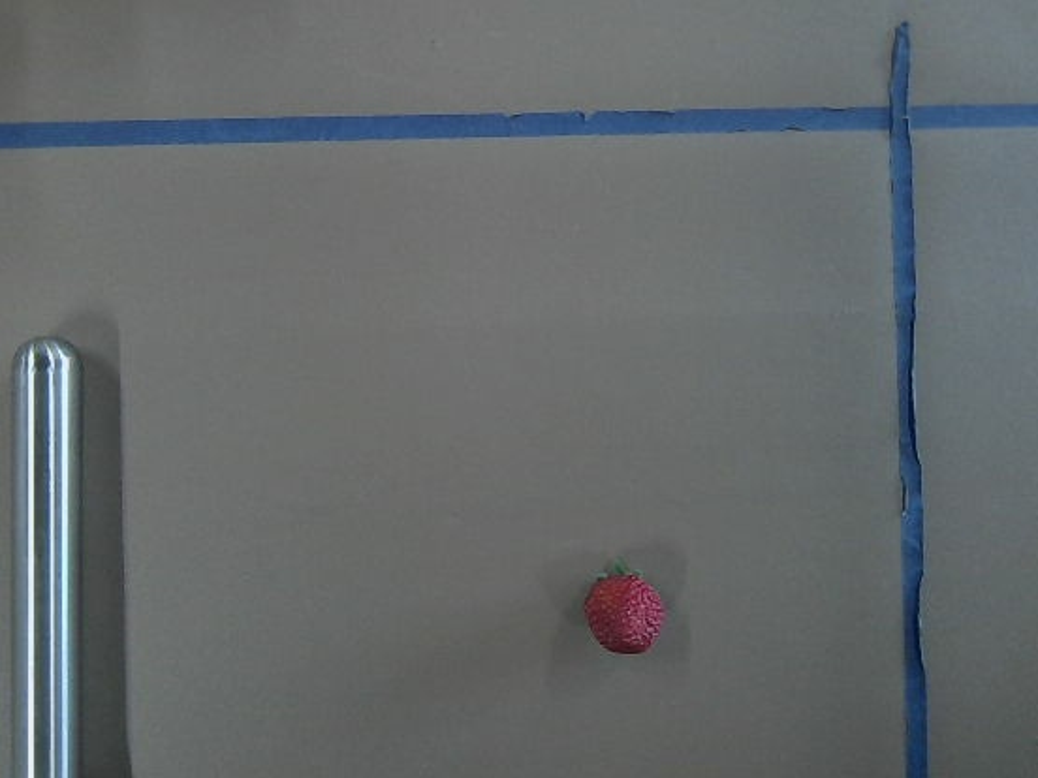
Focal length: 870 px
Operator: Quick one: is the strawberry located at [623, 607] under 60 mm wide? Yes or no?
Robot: Yes.
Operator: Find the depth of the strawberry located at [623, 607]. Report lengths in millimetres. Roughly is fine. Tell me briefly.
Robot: Depth: 334 mm.
